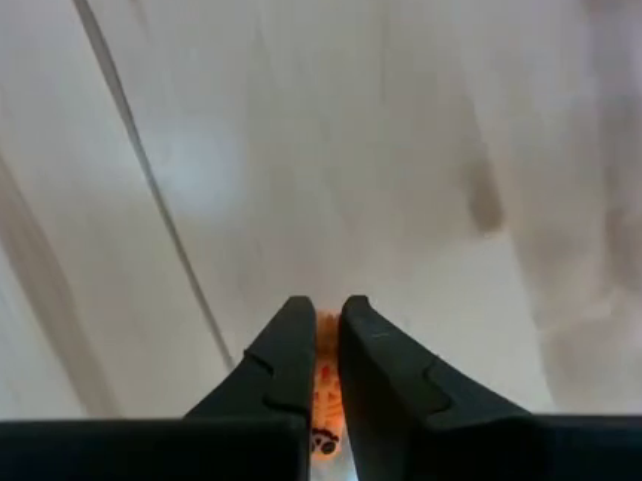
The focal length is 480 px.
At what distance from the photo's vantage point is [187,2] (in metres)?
0.120

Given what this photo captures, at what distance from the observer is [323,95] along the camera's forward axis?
128mm

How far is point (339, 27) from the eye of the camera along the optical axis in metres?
0.125

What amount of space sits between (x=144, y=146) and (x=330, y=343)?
0.071 m

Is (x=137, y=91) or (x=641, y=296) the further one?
(x=641, y=296)

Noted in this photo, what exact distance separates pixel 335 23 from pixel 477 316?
0.296 ft

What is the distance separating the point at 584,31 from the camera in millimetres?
132

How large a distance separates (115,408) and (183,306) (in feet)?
0.124

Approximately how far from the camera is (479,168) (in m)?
0.135

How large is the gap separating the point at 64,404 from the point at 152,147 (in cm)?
7.9

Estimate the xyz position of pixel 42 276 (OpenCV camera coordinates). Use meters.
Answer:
(-0.077, 0.010, 0.129)

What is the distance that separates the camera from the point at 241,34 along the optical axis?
12.3 cm

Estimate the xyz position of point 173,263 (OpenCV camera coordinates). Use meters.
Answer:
(-0.041, 0.006, 0.132)

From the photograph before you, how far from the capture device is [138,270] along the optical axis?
13.1 cm

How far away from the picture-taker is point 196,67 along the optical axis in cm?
12.3

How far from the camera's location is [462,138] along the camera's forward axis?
13.3cm

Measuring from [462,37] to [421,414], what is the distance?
10.4 centimetres

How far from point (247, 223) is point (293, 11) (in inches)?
2.20

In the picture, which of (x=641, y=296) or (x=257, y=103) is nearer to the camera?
(x=257, y=103)

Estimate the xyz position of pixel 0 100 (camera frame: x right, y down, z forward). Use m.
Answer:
(-0.083, -0.036, 0.120)
